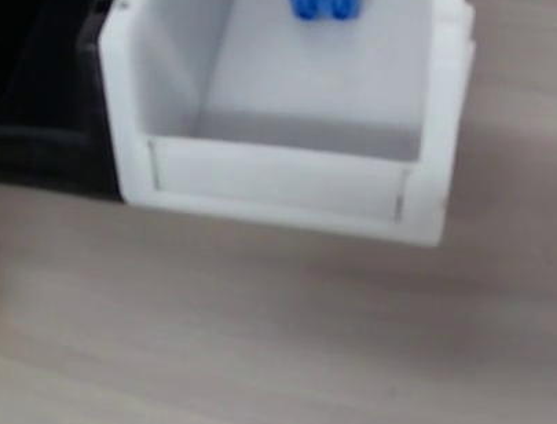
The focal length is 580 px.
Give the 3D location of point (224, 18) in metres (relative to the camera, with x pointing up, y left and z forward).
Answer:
(0.093, 0.025, 0.267)

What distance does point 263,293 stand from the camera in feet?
0.74

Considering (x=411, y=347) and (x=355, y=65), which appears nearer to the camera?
(x=411, y=347)

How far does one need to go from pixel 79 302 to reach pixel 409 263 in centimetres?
14.1

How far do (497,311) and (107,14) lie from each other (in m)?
0.18

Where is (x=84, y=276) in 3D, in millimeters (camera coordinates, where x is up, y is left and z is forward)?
(-28, 85, 244)

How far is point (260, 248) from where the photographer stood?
0.763 feet

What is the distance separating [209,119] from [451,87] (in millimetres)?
125

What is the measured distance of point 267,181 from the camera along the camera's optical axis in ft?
0.65

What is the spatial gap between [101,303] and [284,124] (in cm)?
11.0

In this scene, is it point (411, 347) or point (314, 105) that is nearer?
point (411, 347)

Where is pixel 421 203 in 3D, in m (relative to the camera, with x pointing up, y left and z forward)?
(0.003, -0.047, 0.186)

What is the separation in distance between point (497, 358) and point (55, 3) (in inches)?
11.55

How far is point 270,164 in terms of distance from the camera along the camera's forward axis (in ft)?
0.64

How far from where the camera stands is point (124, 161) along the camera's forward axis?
0.21 metres

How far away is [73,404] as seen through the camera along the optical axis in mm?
225

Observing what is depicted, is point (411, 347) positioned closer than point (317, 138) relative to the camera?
Yes

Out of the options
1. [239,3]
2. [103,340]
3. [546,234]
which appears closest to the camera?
[546,234]

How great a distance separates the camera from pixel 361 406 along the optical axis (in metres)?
0.20

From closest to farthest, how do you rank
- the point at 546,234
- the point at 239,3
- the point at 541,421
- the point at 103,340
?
the point at 541,421, the point at 546,234, the point at 103,340, the point at 239,3

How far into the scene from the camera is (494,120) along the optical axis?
0.23 metres

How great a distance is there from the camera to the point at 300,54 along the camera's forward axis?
259mm

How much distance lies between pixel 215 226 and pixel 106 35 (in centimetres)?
9.2
